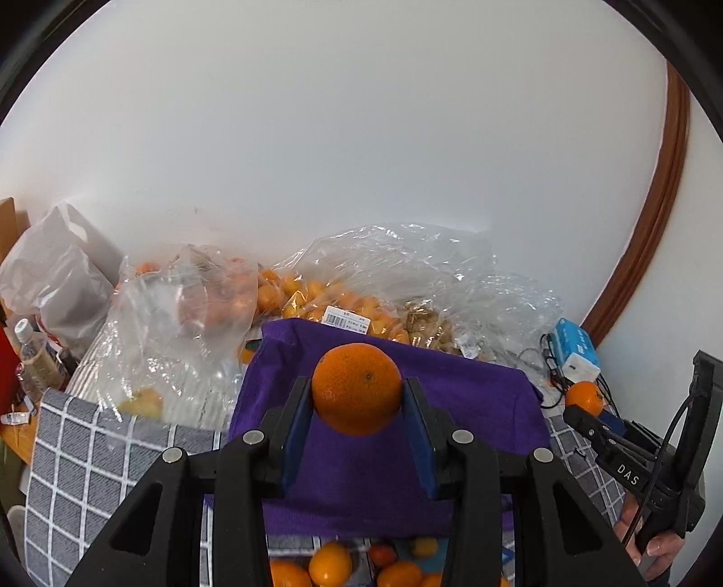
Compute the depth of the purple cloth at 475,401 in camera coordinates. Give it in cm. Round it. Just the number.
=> 32
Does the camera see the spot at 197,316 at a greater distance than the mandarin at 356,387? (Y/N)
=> Y
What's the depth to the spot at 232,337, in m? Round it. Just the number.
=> 0.26
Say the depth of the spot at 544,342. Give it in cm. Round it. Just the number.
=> 48
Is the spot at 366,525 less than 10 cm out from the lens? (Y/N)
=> N
